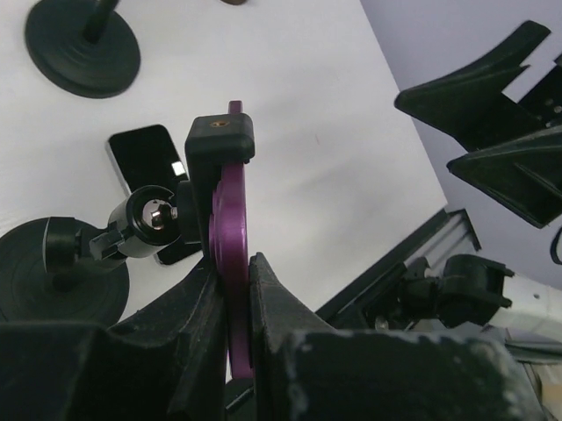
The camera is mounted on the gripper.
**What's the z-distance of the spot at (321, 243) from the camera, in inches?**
21.3

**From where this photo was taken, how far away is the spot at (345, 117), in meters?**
0.648

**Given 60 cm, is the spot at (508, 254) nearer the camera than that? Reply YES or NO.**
NO

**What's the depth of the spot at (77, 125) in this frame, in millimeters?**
361

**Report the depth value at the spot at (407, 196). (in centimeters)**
71.1

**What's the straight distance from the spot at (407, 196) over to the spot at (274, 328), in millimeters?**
677

